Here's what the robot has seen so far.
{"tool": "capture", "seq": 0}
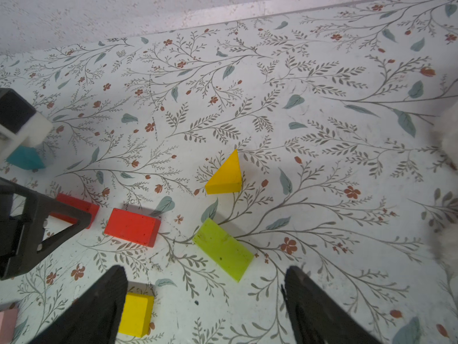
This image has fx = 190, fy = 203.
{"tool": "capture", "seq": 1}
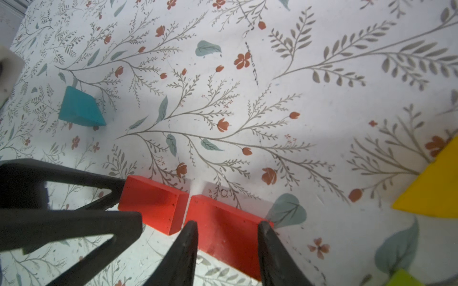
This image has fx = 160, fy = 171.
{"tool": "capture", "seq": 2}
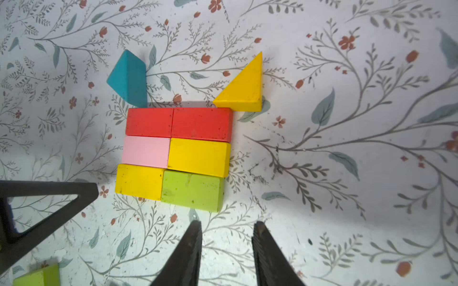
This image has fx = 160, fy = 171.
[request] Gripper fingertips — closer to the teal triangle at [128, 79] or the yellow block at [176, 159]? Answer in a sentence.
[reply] The yellow block, it's closer.
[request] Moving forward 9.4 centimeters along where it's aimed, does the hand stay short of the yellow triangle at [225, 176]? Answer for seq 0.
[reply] Yes
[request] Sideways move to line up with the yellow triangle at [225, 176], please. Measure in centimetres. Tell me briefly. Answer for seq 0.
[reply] Best guess: 2.2 centimeters to the right.
